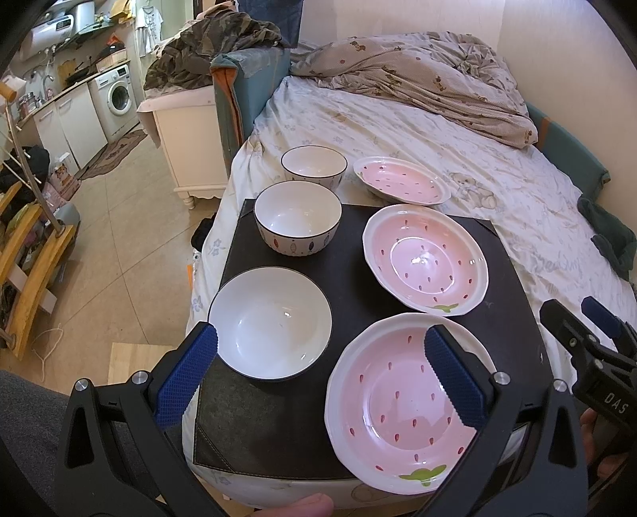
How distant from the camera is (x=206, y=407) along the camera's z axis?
0.664 ft

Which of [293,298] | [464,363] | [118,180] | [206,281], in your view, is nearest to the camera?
[464,363]

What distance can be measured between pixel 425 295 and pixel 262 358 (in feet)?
0.710

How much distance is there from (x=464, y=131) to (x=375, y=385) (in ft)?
3.121

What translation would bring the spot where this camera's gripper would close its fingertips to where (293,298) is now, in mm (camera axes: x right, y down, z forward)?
(-28, 10, 119)

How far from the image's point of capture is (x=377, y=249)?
0.334m

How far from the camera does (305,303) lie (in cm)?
24.3

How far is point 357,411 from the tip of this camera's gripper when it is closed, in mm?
145

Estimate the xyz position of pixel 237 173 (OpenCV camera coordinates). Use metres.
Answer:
(-0.160, -0.158, 0.436)

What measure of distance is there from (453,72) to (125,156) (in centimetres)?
234.4

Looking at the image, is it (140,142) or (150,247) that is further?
(140,142)

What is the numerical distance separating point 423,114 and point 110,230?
157.5cm

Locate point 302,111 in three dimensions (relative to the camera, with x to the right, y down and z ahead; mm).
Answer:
(-53, -429, 643)

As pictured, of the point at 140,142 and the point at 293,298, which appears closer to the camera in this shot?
the point at 293,298

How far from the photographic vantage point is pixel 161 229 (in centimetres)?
95.2

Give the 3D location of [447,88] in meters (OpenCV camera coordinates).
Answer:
(0.566, -0.744, 0.795)

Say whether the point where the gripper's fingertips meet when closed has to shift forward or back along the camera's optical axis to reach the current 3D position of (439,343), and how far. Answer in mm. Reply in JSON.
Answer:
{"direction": "back", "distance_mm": 43}

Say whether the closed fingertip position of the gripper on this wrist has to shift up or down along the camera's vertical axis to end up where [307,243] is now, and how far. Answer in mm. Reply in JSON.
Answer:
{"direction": "up", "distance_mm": 49}

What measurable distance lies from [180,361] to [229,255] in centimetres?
26.6

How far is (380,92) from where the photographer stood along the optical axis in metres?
0.903

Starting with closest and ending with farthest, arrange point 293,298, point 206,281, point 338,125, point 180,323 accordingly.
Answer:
point 293,298 < point 206,281 < point 338,125 < point 180,323

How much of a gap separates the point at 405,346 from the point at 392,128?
637 millimetres

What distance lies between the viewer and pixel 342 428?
18.6 cm

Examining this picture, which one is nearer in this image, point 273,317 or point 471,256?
point 273,317

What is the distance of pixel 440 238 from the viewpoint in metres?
0.367

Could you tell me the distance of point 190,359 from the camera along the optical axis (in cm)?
7.8

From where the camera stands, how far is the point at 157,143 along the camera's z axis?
73.5 centimetres
